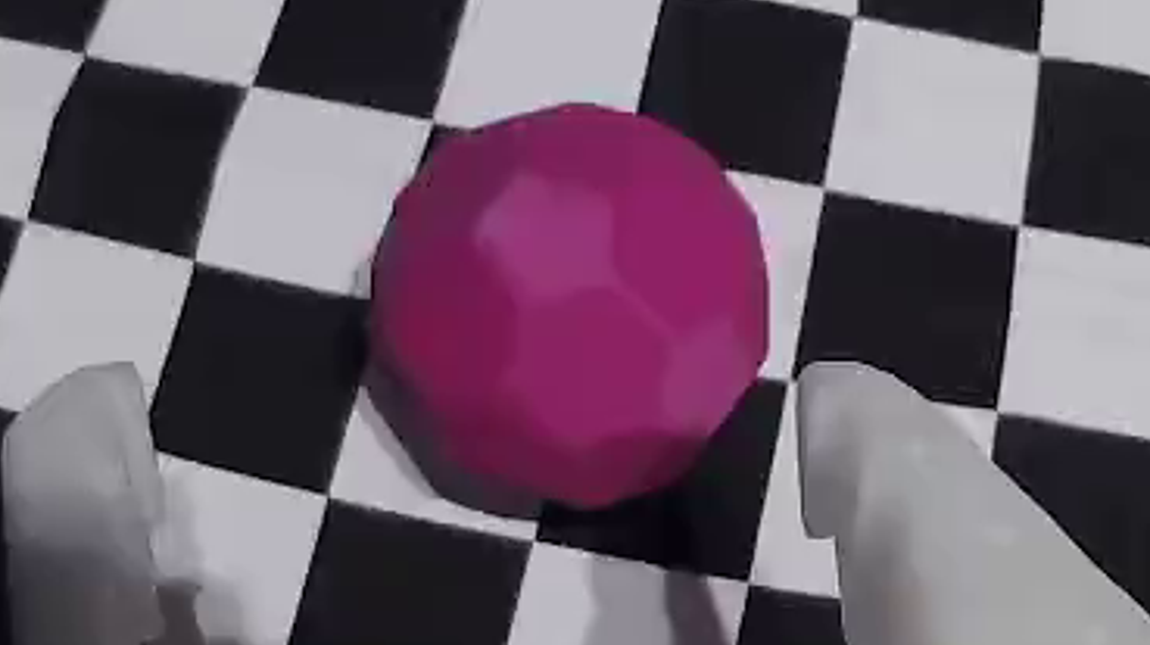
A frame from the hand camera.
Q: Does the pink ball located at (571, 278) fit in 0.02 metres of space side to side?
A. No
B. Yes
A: A
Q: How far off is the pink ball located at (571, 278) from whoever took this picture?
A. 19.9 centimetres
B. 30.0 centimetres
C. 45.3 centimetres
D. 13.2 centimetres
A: D
